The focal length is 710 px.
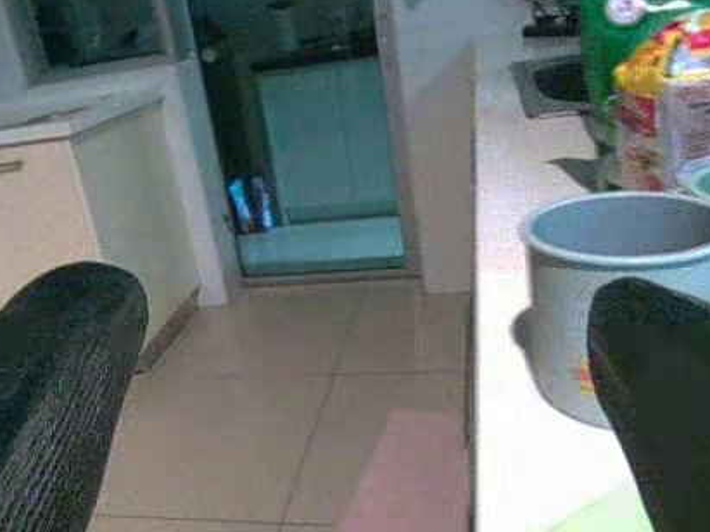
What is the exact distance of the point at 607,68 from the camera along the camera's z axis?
49.5 centimetres

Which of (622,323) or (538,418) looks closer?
(622,323)

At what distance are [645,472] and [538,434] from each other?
224mm

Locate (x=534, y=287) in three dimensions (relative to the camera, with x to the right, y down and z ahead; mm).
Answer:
(78, 9, 311)

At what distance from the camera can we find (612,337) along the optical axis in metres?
0.10

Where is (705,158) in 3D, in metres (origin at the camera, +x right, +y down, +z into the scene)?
(0.201, -0.062, 0.414)

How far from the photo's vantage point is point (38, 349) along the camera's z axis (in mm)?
70

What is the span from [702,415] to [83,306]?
70 mm

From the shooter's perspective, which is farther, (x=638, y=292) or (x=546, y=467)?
(x=546, y=467)

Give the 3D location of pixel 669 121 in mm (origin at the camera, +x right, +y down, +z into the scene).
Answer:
(179, -82, 408)

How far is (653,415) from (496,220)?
18.58 inches

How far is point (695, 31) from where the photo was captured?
432 millimetres

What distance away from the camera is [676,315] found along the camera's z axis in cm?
8.7

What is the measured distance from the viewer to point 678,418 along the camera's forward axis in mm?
82

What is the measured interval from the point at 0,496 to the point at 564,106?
87.3 centimetres

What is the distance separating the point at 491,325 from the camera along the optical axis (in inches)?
15.48

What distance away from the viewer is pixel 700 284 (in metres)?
0.28

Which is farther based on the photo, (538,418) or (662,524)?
(538,418)

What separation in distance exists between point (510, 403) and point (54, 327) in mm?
279

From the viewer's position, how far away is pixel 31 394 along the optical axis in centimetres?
6.5
